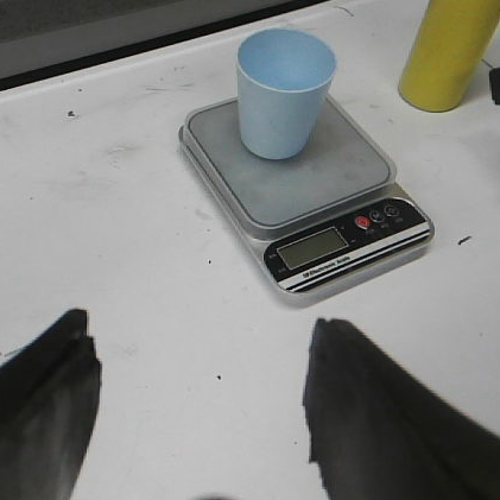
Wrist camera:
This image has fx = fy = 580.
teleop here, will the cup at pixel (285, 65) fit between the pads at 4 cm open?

No.

